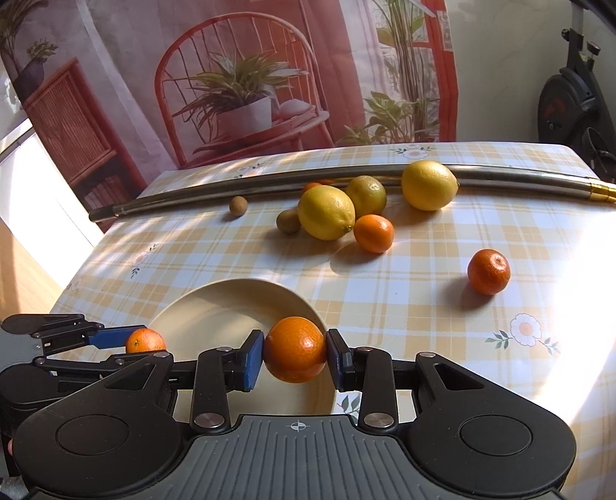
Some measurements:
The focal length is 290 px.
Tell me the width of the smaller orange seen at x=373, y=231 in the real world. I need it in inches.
1.5 in.
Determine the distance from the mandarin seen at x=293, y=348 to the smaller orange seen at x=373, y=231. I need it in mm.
167 mm.
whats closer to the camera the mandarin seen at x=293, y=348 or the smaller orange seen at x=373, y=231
The mandarin.
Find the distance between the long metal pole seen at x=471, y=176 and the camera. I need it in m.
0.284 m.
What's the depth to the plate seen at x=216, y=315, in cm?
26.9 cm.
